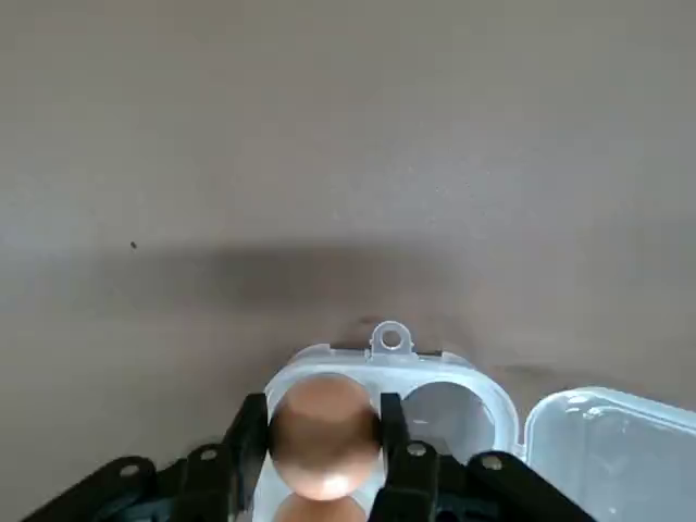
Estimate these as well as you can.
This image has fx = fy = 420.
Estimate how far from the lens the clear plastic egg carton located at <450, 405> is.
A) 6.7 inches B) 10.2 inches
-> A
